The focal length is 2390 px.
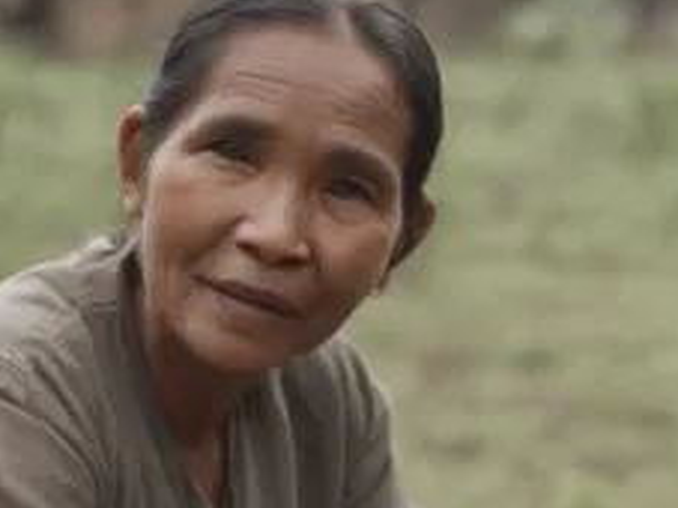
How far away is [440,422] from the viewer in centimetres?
948

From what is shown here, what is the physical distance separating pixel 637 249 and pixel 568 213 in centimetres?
155

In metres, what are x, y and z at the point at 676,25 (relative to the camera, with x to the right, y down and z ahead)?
(5.32, -3.60, 37.72)

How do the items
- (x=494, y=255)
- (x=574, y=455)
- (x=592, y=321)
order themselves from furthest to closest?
(x=494, y=255), (x=592, y=321), (x=574, y=455)

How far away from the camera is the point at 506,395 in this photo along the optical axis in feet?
33.0

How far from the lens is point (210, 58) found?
3005 millimetres

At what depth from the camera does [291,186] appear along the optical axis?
2929mm

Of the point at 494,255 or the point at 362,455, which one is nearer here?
the point at 362,455

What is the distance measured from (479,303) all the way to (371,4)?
374 inches

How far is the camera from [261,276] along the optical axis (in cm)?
291

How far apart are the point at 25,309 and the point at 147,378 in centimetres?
20

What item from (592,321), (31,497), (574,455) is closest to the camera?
(31,497)

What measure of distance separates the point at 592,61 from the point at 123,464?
1186 inches

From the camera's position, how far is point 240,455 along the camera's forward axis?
10.4 feet

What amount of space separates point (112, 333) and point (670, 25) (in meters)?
35.5

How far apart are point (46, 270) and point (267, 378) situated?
13.7 inches

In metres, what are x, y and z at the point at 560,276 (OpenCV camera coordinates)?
(1.25, 0.13, 13.50)

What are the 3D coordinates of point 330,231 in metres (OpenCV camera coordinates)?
(-0.01, -0.03, 2.95)

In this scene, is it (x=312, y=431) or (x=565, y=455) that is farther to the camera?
(x=565, y=455)

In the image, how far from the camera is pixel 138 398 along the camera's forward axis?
304 cm

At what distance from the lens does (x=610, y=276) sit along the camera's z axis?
532 inches

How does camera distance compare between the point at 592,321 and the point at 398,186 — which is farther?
the point at 592,321

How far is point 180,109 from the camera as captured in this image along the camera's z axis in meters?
3.03
